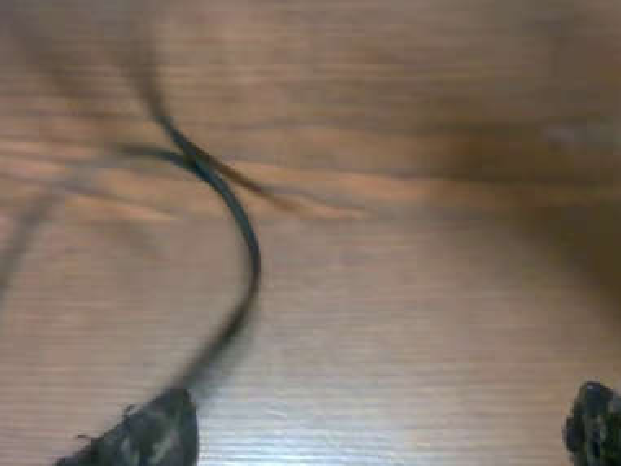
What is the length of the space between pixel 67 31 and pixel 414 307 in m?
0.258

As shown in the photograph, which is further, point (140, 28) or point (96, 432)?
point (140, 28)

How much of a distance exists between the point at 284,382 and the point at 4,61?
9.82 inches

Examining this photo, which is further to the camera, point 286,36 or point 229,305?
point 286,36

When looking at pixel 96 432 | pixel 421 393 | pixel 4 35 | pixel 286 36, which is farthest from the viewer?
pixel 4 35

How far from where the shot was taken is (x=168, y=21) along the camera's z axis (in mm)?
324

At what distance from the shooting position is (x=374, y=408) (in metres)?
0.265

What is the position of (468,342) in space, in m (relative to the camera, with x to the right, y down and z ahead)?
(0.081, 0.057, 0.263)

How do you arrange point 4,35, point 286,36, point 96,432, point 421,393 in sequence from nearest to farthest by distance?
point 421,393
point 96,432
point 286,36
point 4,35

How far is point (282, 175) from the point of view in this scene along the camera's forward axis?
0.295 meters

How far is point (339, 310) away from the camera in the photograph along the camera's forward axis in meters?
0.277

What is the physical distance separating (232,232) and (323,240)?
0.050 metres

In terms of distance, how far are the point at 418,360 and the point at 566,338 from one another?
7.7 cm

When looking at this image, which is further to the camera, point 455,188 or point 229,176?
point 229,176

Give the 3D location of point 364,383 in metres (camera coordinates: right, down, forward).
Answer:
(0.028, 0.077, 0.268)

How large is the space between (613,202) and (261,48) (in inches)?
8.41

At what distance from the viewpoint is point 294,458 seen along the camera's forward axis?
0.266m

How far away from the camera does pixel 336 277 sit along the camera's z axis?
28.0 cm

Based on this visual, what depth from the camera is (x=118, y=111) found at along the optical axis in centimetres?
31.7

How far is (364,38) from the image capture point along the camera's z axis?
0.304 meters

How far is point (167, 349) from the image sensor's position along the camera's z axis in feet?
0.941

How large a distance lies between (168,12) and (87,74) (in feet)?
0.194

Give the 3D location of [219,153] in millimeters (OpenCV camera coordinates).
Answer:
(-49, -44, 303)
